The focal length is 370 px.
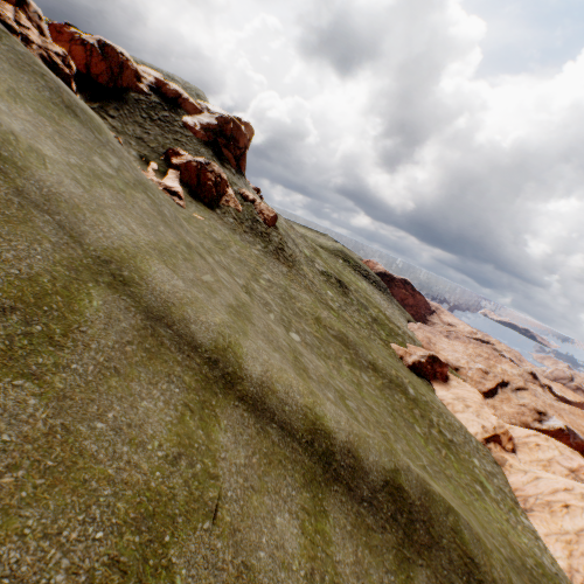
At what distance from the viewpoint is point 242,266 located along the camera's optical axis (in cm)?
2744

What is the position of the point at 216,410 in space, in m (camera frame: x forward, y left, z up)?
(7.76, 1.54, -2.41)

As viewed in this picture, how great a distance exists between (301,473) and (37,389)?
5726mm

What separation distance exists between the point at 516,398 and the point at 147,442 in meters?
71.4

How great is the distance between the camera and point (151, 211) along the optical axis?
1487 cm

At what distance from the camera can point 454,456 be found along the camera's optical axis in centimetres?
2766

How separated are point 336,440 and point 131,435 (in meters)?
6.24

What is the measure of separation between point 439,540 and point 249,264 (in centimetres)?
2197

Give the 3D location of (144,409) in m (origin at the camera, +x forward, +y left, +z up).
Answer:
(6.30, 2.44, -1.93)

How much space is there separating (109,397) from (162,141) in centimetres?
3424

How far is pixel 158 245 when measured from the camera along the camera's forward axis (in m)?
12.0

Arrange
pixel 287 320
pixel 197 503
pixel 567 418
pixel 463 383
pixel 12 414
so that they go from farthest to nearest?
pixel 567 418 > pixel 463 383 > pixel 287 320 > pixel 197 503 > pixel 12 414

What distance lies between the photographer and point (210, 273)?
15.7 meters

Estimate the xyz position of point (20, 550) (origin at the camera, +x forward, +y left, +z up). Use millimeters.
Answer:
(3731, 2615, -2486)

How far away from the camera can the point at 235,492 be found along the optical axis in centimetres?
661

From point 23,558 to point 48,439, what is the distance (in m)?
1.30

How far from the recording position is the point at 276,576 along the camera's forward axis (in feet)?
19.8

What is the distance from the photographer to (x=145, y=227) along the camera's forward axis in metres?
12.6

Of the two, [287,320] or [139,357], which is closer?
[139,357]

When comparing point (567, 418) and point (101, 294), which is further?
point (567, 418)

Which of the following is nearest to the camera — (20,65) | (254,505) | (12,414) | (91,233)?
(12,414)

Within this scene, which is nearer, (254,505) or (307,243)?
(254,505)

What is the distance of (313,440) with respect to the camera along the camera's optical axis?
31.7ft
